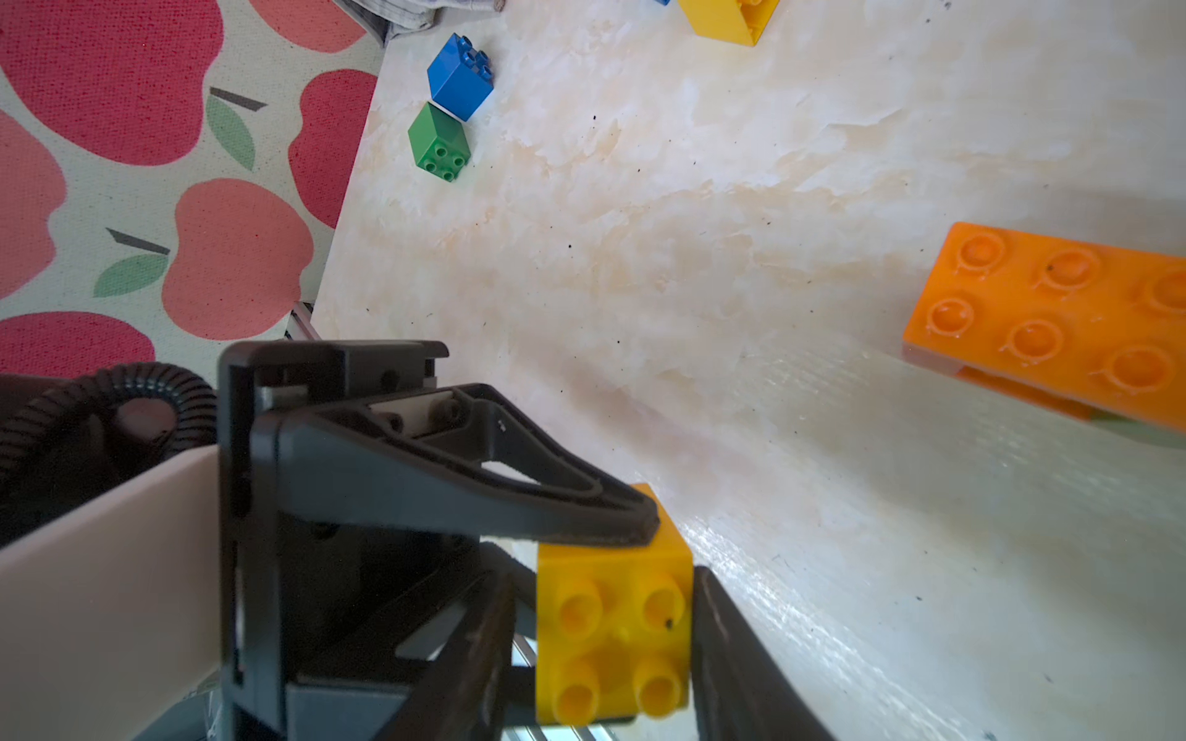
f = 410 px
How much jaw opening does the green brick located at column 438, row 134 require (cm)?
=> 5.3
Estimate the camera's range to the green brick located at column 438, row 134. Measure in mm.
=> 324
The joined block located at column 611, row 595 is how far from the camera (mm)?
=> 82
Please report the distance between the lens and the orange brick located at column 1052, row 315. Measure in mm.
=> 98
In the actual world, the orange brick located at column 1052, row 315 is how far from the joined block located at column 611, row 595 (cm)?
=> 11.8
